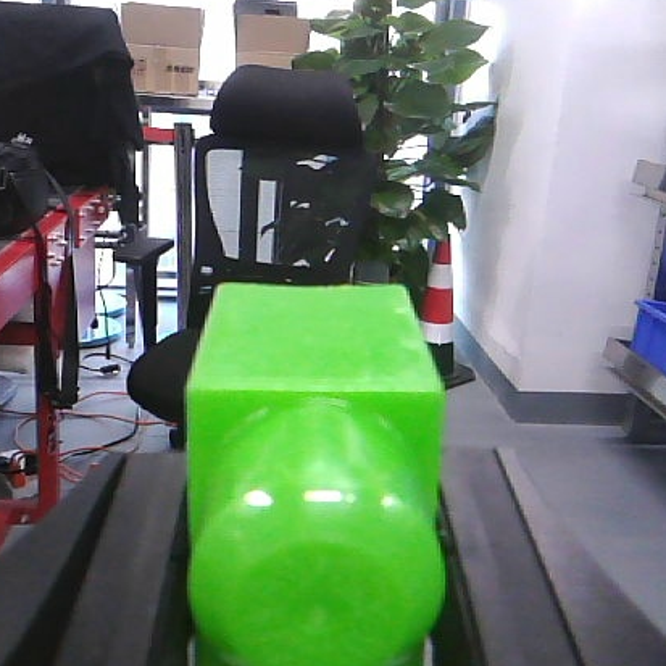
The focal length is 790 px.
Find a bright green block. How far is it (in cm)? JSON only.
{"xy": [316, 392], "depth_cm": 8.9}
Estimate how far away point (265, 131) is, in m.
2.01
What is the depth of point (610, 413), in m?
2.46
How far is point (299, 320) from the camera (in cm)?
10.6
